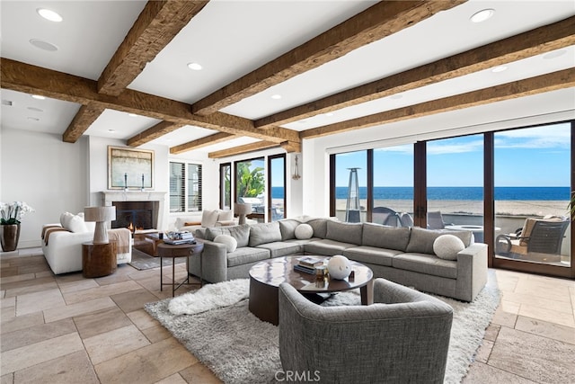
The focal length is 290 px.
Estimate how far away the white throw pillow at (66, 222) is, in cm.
493.0
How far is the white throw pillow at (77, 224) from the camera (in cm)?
465.6
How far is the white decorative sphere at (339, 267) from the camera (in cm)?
272.5
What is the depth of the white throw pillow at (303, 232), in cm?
523.4
